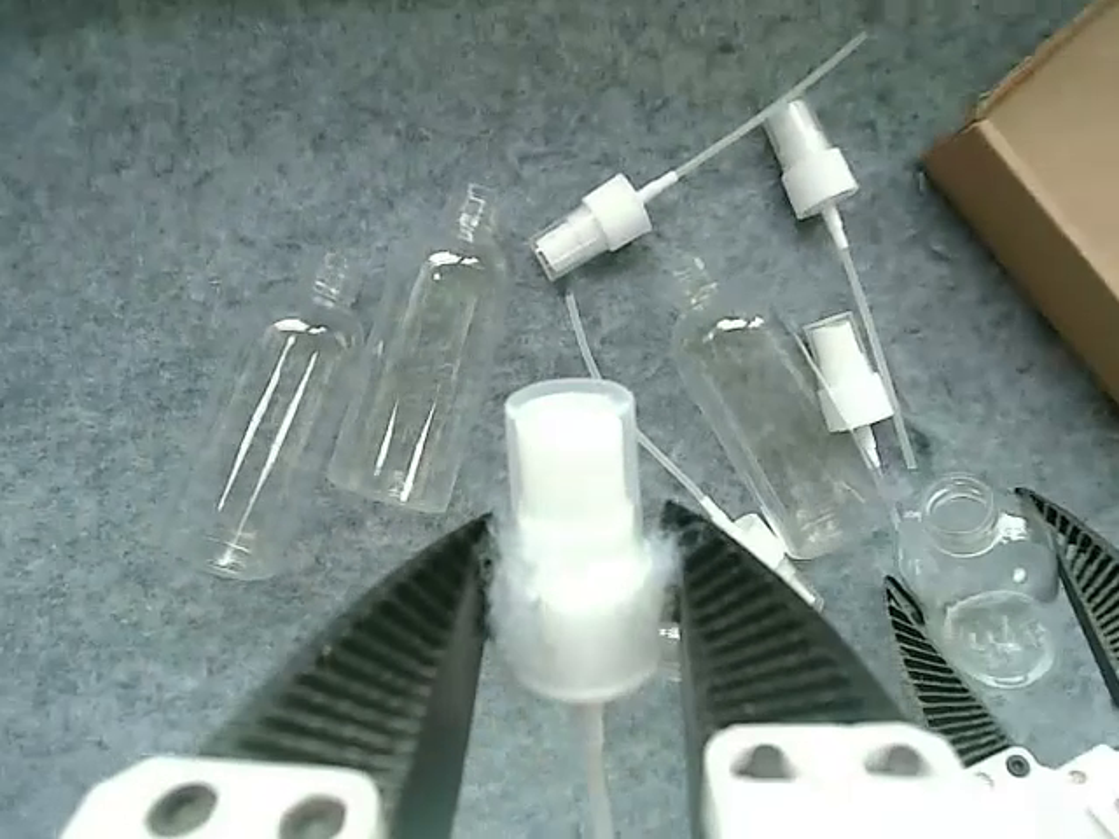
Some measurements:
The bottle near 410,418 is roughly 3.8 cm across.
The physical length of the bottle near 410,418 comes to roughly 12.2 cm.
